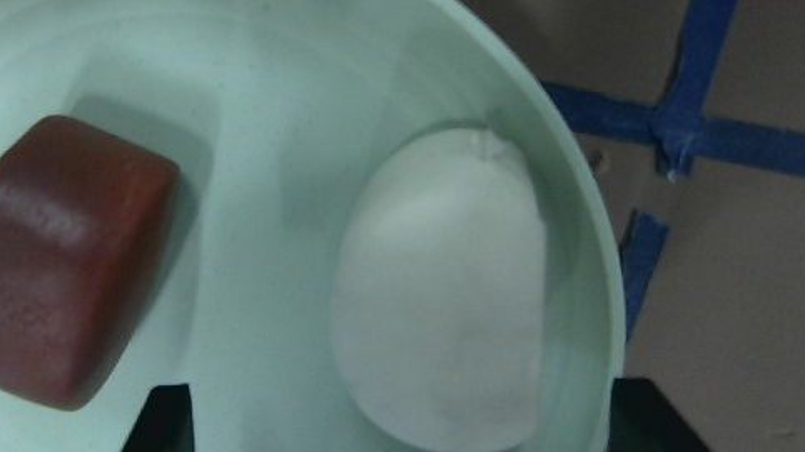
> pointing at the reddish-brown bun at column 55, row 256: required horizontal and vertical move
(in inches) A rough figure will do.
left: 3 / up: 1
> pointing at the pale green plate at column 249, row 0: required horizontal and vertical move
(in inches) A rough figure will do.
left: 1 / up: 3
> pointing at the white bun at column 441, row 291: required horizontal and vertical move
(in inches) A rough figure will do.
right: 0 / up: 1
